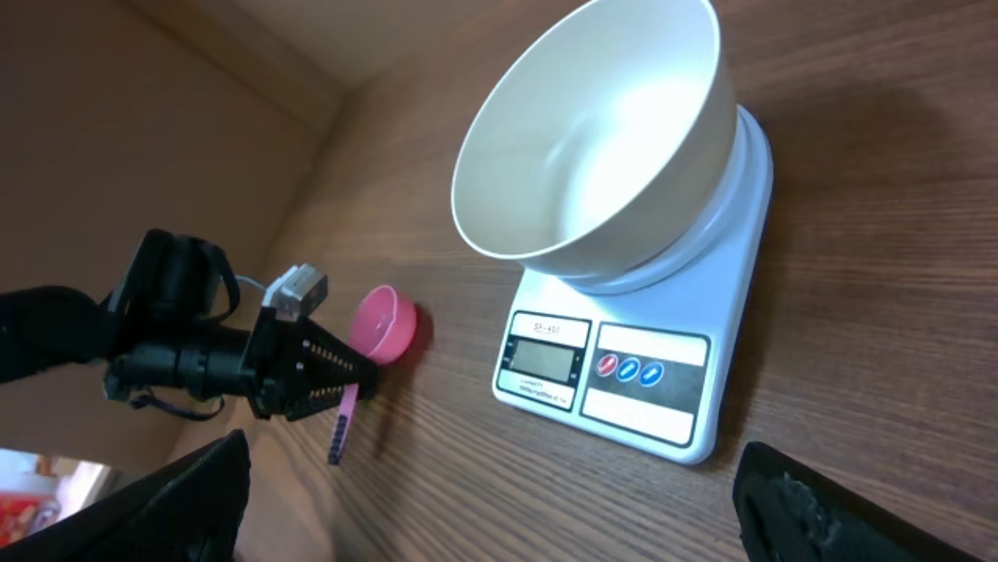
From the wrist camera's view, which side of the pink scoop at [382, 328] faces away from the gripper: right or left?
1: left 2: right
1: left
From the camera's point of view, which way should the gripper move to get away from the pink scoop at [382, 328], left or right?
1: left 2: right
2: right
